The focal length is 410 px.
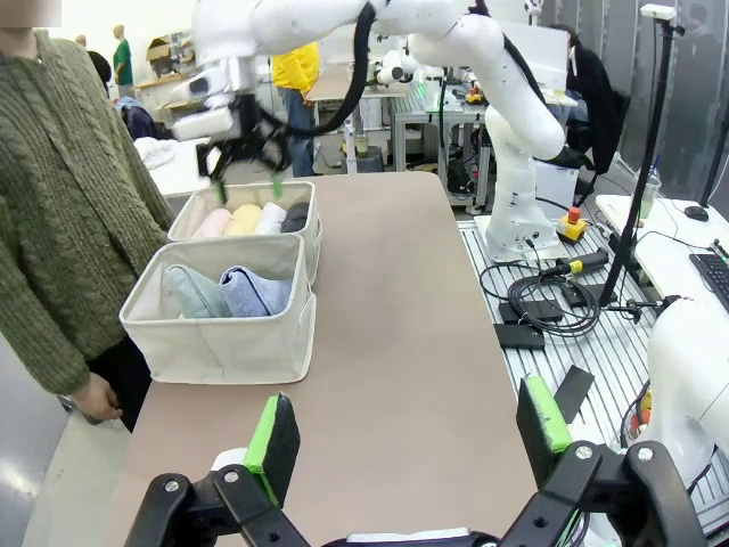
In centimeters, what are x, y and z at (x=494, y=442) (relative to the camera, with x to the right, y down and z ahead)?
(18.6, 23.1, 52.6)

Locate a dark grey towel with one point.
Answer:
[295,214]

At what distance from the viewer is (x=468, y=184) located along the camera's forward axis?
2.928 meters

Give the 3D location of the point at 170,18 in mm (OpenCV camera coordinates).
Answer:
(-2092, -2823, 3548)

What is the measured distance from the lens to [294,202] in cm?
92.0

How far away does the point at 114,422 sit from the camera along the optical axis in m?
1.509

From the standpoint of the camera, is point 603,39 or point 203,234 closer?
point 203,234

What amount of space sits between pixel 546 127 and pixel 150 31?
4564mm

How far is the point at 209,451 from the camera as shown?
0.533 m

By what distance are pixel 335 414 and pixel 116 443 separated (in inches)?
54.63

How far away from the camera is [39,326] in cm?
51.4

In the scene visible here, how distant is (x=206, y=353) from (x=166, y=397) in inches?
4.77

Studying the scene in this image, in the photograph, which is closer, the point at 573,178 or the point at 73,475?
the point at 73,475

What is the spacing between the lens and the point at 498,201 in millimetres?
1099

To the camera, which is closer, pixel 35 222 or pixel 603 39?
pixel 35 222

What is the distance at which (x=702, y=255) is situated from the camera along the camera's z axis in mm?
912

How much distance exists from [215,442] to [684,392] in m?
0.613

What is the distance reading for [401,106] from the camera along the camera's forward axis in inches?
100.06
